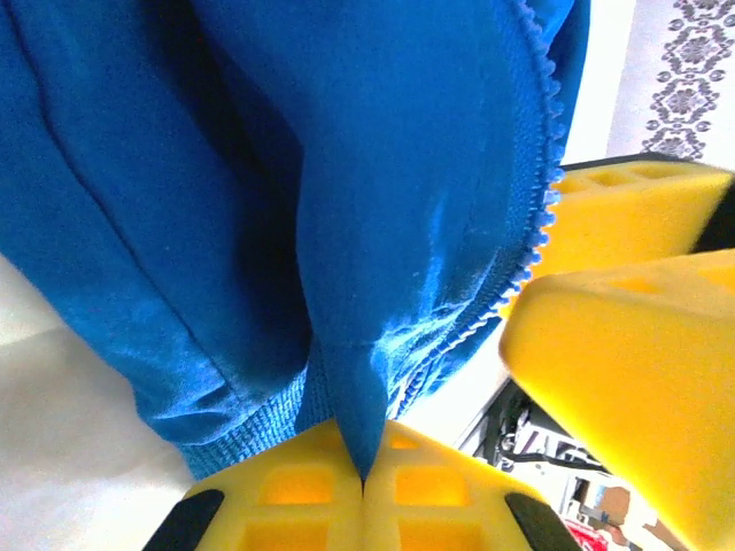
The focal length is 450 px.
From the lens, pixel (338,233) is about 6.6 cm away.
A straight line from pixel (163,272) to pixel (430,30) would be 5.7 cm long.
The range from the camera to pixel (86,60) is 6.6 cm.
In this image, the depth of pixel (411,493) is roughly 7.4 cm.
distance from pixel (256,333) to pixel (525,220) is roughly 5.8 cm
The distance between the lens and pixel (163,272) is 7.7 cm.
